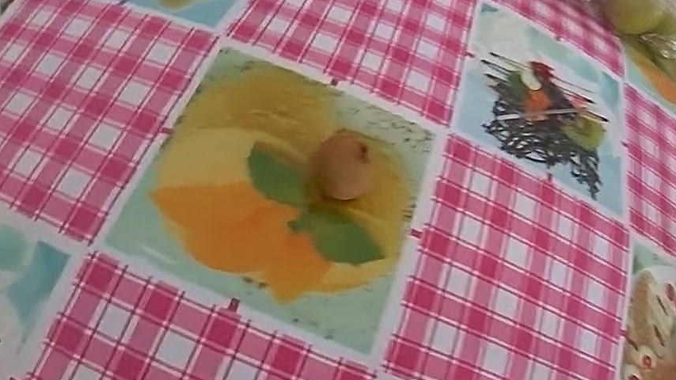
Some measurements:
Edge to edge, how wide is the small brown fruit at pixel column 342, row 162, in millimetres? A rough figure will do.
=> 24 millimeters
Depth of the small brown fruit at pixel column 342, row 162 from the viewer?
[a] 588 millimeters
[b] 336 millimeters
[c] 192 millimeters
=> [c]
